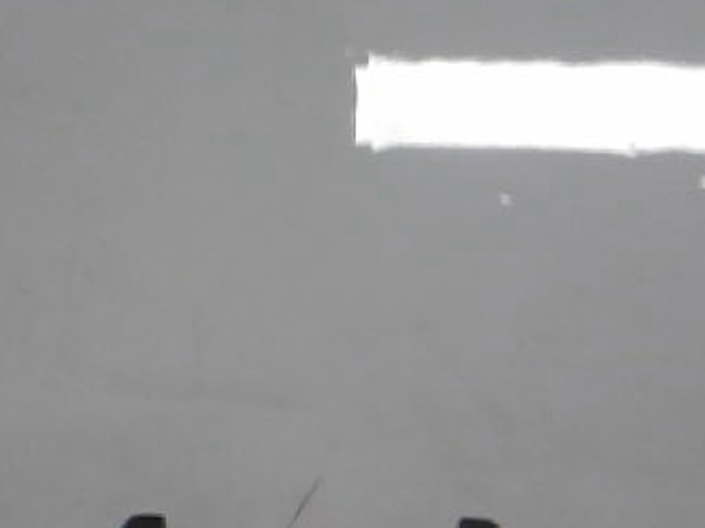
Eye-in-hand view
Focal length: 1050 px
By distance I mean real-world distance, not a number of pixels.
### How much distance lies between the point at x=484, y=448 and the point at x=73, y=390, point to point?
A string stretched from the point at x=484, y=448 to the point at x=73, y=390 would measure 9.0 centimeters.

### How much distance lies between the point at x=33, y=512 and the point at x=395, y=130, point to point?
A string stretched from the point at x=33, y=512 to the point at x=395, y=130 would measure 11.8 centimeters.

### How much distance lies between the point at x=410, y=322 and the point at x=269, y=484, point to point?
A string stretched from the point at x=410, y=322 to the point at x=269, y=484 would measure 4.7 centimeters.

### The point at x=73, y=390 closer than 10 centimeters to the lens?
No.

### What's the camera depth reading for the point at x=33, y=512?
The distance between the camera and the point at x=33, y=512 comes out to 21.7 centimeters.

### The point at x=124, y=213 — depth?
Along the camera's viewing axis, the point at x=124, y=213 is 23.8 centimeters out.

